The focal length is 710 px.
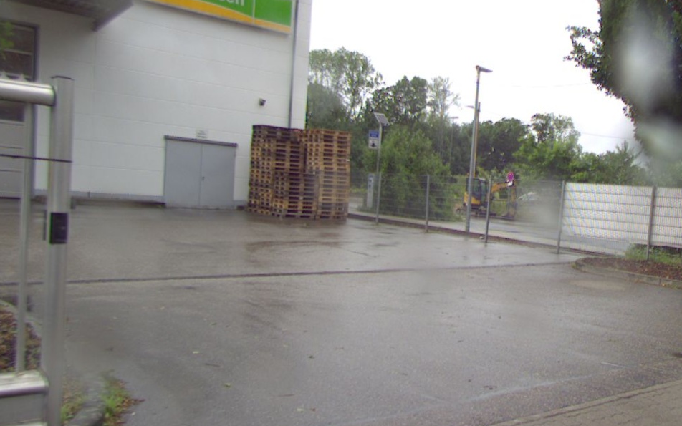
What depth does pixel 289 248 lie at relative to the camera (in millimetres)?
14346

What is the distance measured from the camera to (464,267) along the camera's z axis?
43.2 feet

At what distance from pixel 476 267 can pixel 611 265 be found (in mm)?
2626

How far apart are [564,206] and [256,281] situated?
956 cm

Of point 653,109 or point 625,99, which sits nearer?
point 653,109

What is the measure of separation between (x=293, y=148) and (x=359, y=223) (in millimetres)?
3627

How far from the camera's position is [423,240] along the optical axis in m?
18.1

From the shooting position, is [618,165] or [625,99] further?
[618,165]

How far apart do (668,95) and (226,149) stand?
16669 millimetres

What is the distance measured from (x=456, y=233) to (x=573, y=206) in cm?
475

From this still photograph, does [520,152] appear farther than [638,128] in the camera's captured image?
Yes

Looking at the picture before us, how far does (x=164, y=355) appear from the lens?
5.57m

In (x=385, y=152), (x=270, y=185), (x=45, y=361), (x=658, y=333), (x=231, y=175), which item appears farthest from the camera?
(x=385, y=152)

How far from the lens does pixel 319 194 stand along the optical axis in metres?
23.8

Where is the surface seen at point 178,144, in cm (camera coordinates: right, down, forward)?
(-527, -216, 2477)

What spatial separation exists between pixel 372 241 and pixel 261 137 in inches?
330

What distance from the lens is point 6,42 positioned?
6259 millimetres

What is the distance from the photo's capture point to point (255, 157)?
2488 cm

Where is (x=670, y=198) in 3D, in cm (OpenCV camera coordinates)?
(709, -32, 1457)

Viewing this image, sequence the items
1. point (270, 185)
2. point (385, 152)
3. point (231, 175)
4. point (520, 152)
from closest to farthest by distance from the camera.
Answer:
point (270, 185)
point (231, 175)
point (385, 152)
point (520, 152)

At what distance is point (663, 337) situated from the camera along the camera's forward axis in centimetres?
698

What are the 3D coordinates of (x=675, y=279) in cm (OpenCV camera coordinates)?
(592, 112, 1188)

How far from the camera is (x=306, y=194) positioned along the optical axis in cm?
2428
